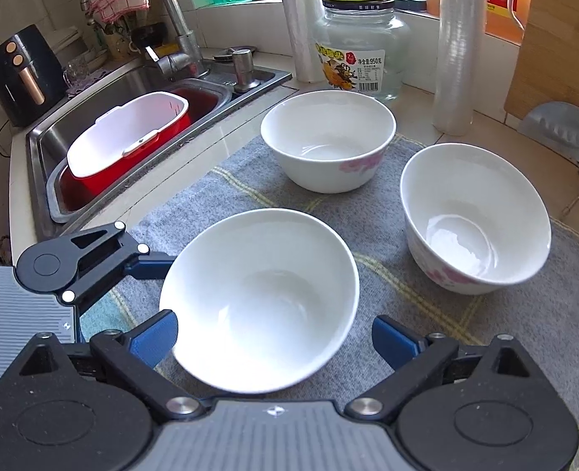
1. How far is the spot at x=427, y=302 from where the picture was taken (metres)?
approximately 0.190 m
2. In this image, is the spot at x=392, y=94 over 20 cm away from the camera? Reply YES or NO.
YES
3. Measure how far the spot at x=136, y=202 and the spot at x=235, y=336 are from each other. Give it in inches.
approximately 8.1 in
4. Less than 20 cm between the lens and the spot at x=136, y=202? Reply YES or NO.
NO
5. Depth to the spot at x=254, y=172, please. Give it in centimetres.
approximately 29.5 cm
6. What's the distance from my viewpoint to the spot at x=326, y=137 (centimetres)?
approximately 28.6 cm
